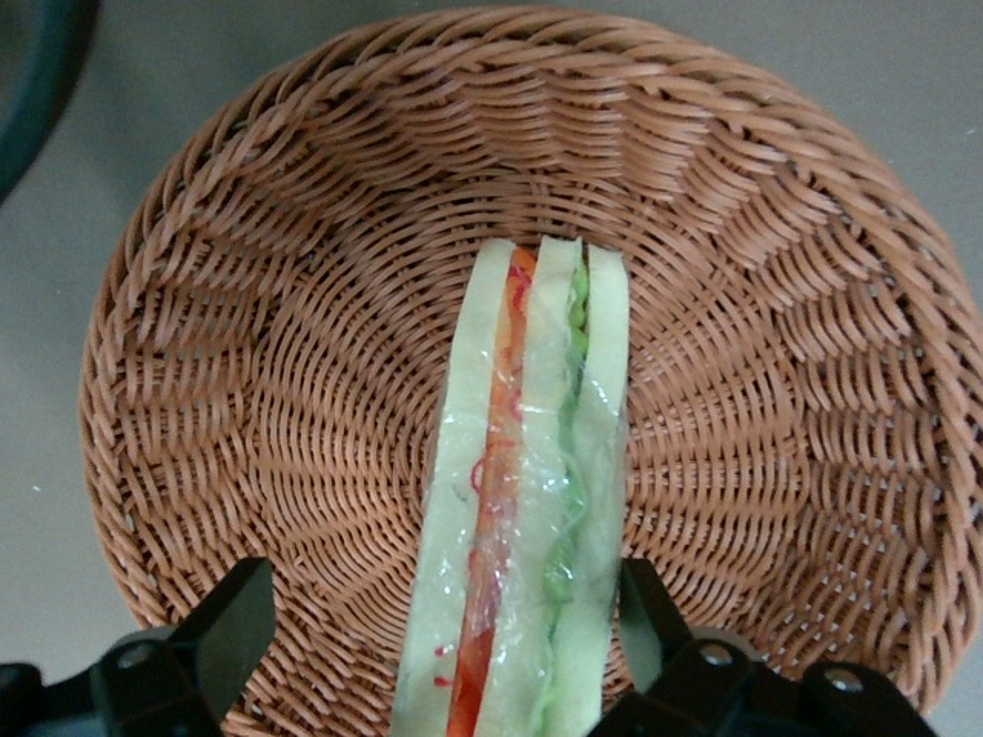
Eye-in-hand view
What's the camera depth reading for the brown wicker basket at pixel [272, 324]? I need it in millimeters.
231 millimetres.

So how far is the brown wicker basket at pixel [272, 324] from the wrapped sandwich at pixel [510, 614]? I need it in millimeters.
151 millimetres.

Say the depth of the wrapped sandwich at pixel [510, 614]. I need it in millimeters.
134 millimetres.

